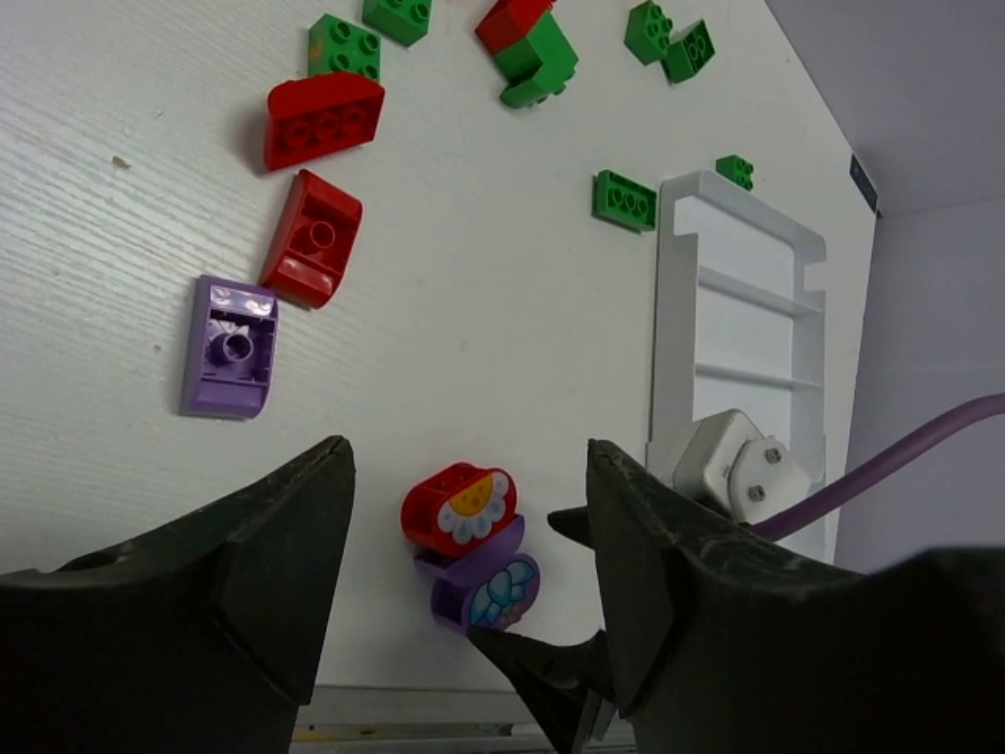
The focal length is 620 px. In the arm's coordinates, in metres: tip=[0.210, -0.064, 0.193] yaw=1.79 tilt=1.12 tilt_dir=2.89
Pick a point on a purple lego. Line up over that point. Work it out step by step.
Purple lego: at (236, 314)
Spot straight below the gripper: (208, 429)
Gap right in the picture: about 0.003 m
Gap up in the picture: about 0.052 m
Picture right, in the arm's axes = (cos(yaw), sin(yaw)) = (cos(1.79), sin(1.79)) = (-0.217, 0.976)
Picture up, in the arm's axes = (-sin(yaw), cos(yaw)) = (-0.976, -0.217)
Move = gap right * picture right + gap up * picture up = 0.003 * (-0.217, 0.976) + 0.052 * (-0.976, -0.217) = (-0.051, -0.008) m
New position = tip + move = (0.210, -0.064) + (-0.051, -0.008) = (0.159, -0.072) m
Distance to move = sqrt((-0.051)^2 + (-0.008)^2) = 0.052 m
Lined up before the move (within 0.02 m)? 0.052 >= 0.02, so no
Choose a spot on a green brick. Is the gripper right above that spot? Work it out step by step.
Green brick: at (343, 46)
Spot straight below the gripper: (208, 429)
Gap right in the picture: about 0.051 m
Gap up in the picture: about 0.192 m
Picture right, in the arm's axes = (cos(yaw), sin(yaw)) = (cos(1.79), sin(1.79)) = (-0.217, 0.976)
Picture up, in the arm's axes = (-sin(yaw), cos(yaw)) = (-0.976, -0.217)
Move = gap right * picture right + gap up * picture up = 0.051 * (-0.217, 0.976) + 0.192 * (-0.976, -0.217) = (-0.198, 0.008) m
New position = tip + move = (0.210, -0.064) + (-0.198, 0.008) = (0.012, -0.056) m
Distance to move = sqrt((-0.198)^2 + 0.008^2) = 0.198 m
Lined up (within 0.02 m)? 0.198 >= 0.02, so no
